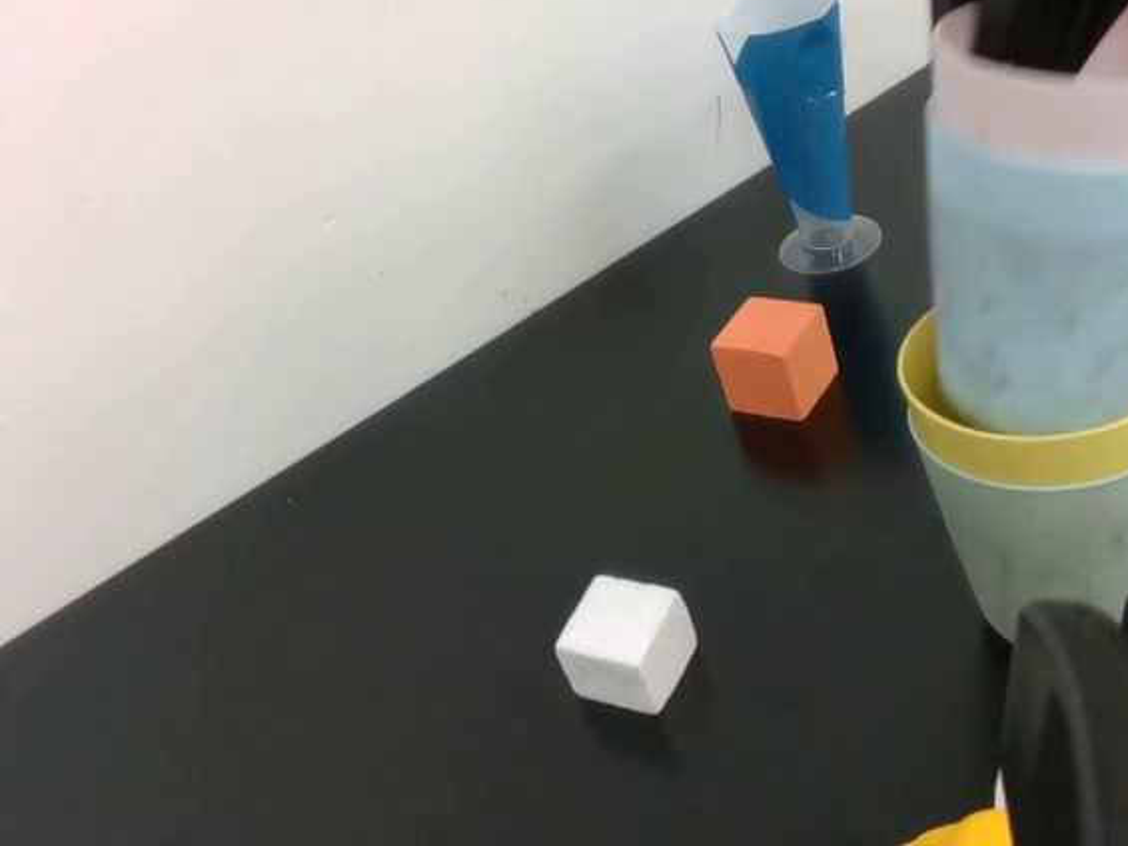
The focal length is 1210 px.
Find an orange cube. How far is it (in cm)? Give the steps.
Position in the image: (777, 356)
Endpoints: (712, 353), (837, 365)
Size in pixels = √((837 − 712)² + (365 − 353)²) = 126 px
True size ≈ 5.4 cm
Distance from the camera = focal length × true size ÷ size in pixels = 1210 × 5.4 ÷ 126 = 51.9 cm
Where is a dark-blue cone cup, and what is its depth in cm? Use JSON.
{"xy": [801, 96], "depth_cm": 53.5}
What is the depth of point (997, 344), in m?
0.296
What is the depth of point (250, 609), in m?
0.510
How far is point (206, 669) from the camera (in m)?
0.486
